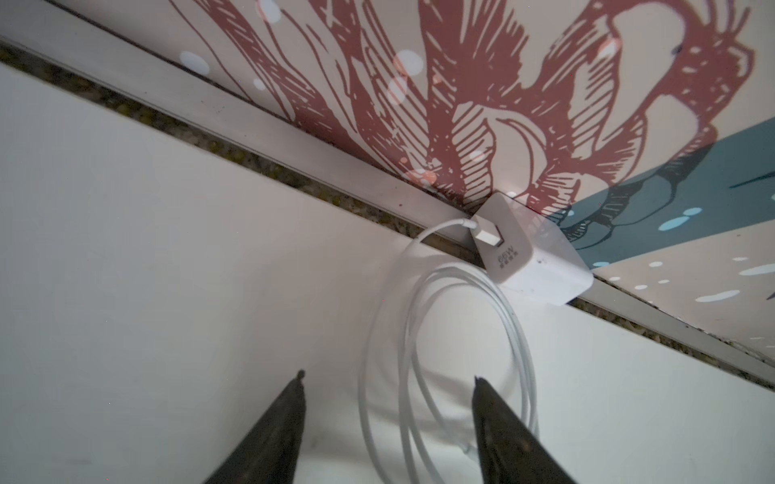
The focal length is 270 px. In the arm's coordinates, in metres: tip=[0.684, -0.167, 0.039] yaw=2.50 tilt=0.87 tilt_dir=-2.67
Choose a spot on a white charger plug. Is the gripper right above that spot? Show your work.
White charger plug: at (534, 263)
Spot straight below the gripper: (366, 381)
Offset right in the image ~ 0.077 m
Offset up in the image ~ 0.047 m
Image right, in the arm's axes = (cos(yaw), sin(yaw)) = (cos(2.50), sin(2.50)) = (-0.801, 0.598)
Image up, in the arm's axes = (-sin(yaw), cos(yaw)) = (-0.598, -0.801)
Move = offset right * image right + offset up * image up = 0.077 * (-0.801, 0.598) + 0.047 * (-0.598, -0.801) = (-0.090, 0.008) m
New position = tip + move = (0.684, -0.167) + (-0.090, 0.008) = (0.594, -0.159) m
Distance to move = sqrt((-0.090)**2 + 0.008**2) = 0.090 m
Lined up (within 0.02 m)? 0.090 >= 0.02, so no
